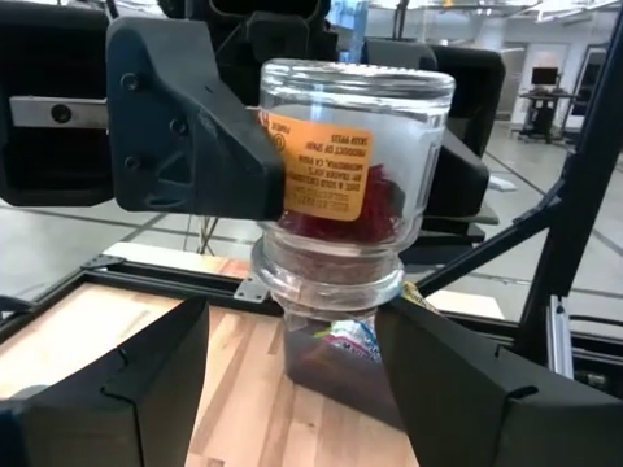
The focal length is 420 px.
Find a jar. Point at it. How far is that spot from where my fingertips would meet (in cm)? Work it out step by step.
Where the fingertips would meet: at (294, 310), depth ≈ 11.0 cm
Jar: at (353, 116), depth ≈ 7.8 cm
Ahead = object depth - fingertip depth = 7.8 - 11.0 = -3.2 cm
Right of the fingertips ≈ 0.8 cm
Down from the fingertips ≈ -4.2 cm
Distance = sqrt(ahead^2 + right^2 + down^2) = sqrt((-3.2)^2 + 0.8^2 + (-4.2)^2) = 5.3 cm
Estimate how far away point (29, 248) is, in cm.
304.8
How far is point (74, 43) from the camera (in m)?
0.124
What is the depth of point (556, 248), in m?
0.546
